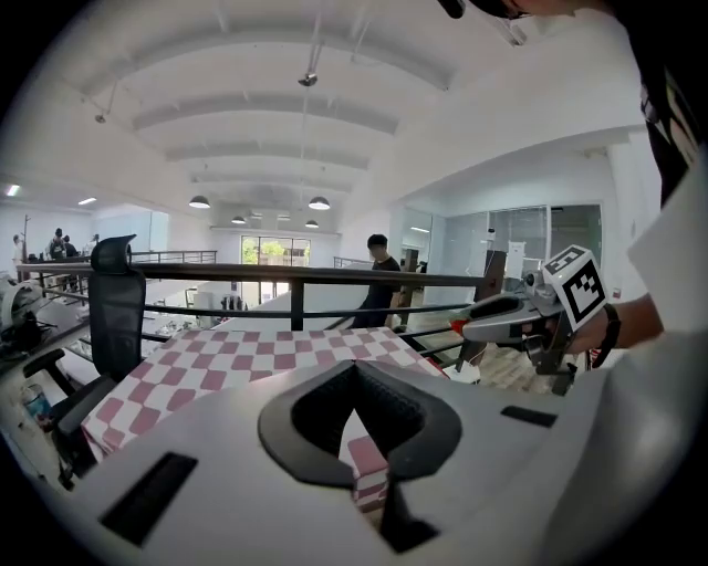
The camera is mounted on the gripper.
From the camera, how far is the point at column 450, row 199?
290.9 cm

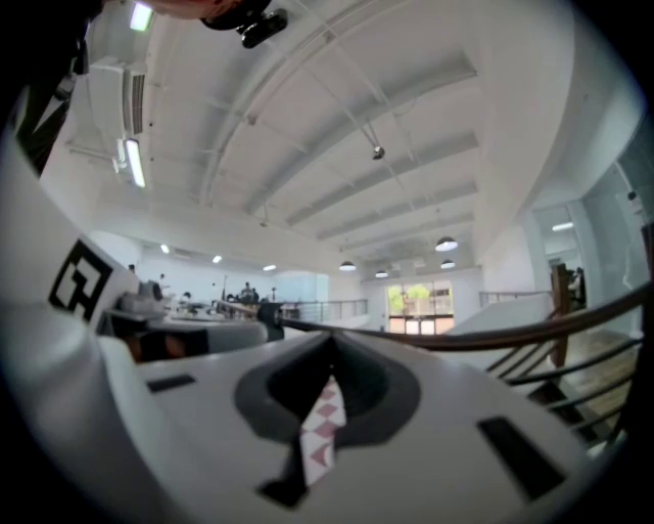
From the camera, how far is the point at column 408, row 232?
508.4 cm

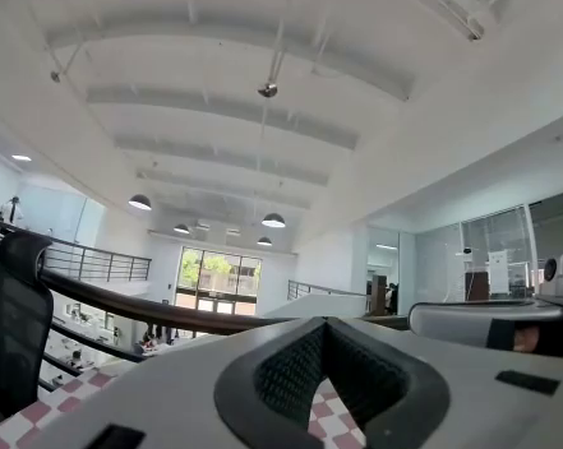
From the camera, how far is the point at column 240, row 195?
562.5 cm

